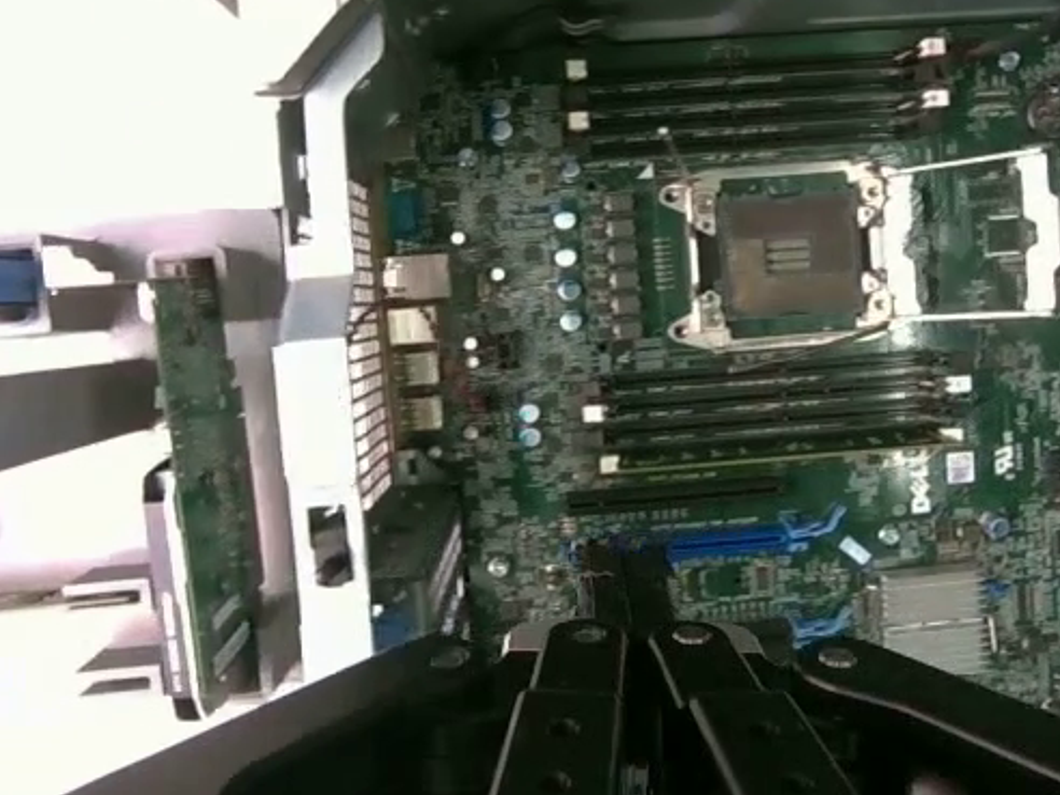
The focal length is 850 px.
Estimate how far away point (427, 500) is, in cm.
32.1
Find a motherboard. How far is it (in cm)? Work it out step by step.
Position in the image: (757, 313)
Endpoints: (743, 39), (771, 622)
Apparent size = sqrt((771 - 743)^2 + (622 - 39)^2) = 584 px
True size ≈ 24.4 cm
Depth = focal length * true size / apparent size = 850 * 24.4 / 584 = 35.5 cm
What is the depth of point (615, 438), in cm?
34.4
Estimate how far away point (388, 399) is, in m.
0.314
